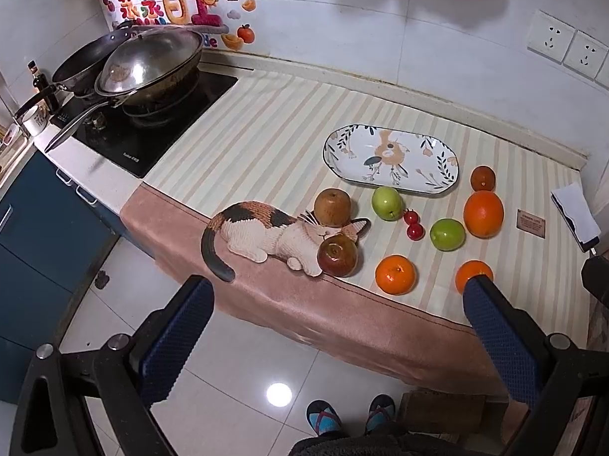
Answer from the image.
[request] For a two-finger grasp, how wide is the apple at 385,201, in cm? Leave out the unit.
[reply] 5.6
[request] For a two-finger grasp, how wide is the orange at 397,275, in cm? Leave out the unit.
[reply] 6.3
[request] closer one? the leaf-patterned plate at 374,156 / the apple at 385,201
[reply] apple
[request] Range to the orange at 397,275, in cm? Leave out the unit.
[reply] 43.9
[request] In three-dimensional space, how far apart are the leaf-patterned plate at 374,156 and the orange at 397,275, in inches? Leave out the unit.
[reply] 10.8
